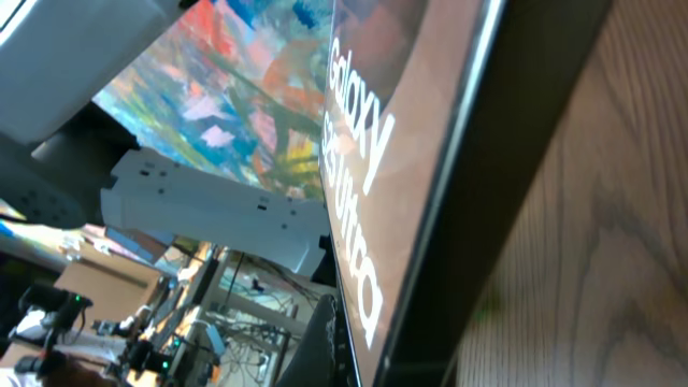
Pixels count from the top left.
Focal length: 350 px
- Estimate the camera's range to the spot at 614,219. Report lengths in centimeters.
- About 29.5 centimeters.
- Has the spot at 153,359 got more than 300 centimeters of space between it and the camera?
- No.
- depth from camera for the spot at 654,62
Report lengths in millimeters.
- About 335 millimeters.
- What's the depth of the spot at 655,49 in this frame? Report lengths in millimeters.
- About 340 millimeters.
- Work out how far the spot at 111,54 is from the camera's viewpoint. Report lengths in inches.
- About 8.2 inches.
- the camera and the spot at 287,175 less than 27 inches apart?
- No.
